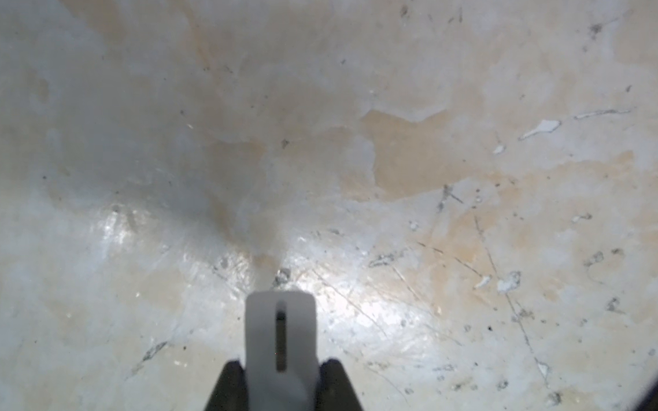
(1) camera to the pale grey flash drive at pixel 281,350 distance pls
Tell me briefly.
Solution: Maybe 0.087 m.
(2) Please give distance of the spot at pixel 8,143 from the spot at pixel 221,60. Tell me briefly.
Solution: It comes to 0.071 m.
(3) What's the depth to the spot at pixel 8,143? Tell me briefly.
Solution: That's 0.111 m.
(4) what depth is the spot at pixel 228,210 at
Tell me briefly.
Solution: About 0.130 m.
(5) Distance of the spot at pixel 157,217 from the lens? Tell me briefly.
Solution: The camera is 0.127 m from the spot at pixel 157,217.
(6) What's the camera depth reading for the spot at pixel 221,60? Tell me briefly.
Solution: Looks like 0.115 m.
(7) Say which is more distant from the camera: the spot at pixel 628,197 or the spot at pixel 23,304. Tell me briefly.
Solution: Farther: the spot at pixel 628,197
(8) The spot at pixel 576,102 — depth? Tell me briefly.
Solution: I'd say 0.139 m.
